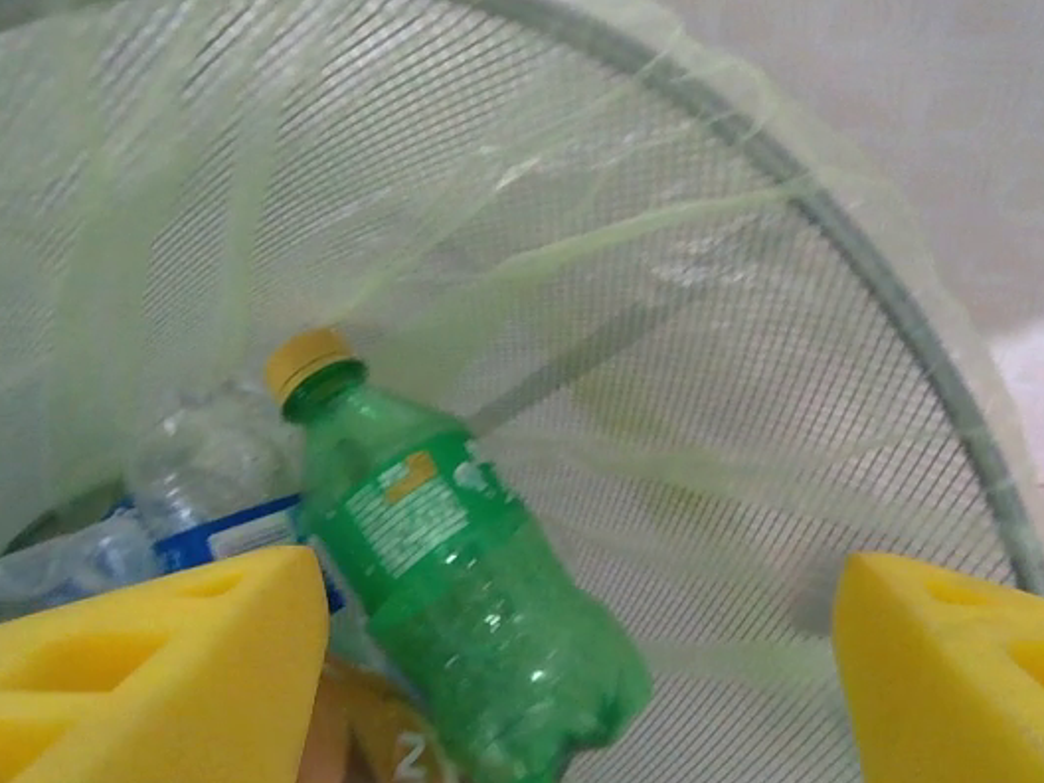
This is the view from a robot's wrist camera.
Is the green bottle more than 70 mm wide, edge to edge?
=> no
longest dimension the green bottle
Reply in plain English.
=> Lengthwise, the green bottle comes in at around 157 mm.
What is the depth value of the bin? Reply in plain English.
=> The distance between the lens and the bin is 224 mm.
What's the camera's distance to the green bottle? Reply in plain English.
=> In this image, the depth of the green bottle is roughly 215 mm.
